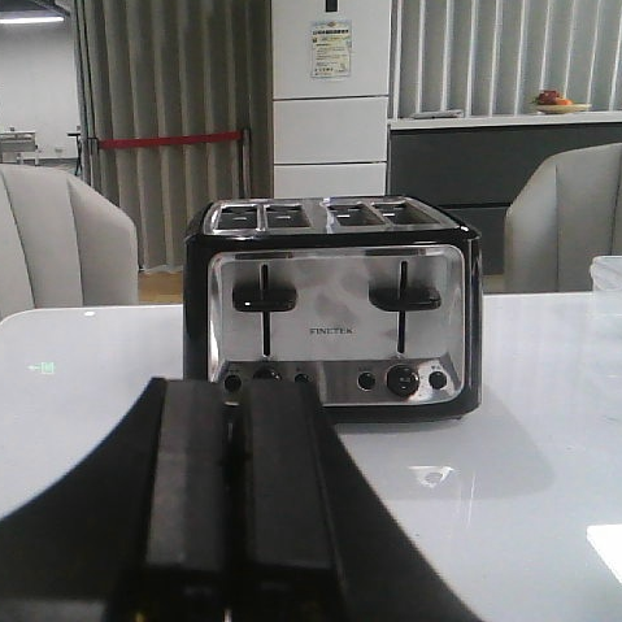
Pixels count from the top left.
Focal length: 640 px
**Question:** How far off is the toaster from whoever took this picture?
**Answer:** 0.534 m.

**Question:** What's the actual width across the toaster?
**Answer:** 0.248 m wide.

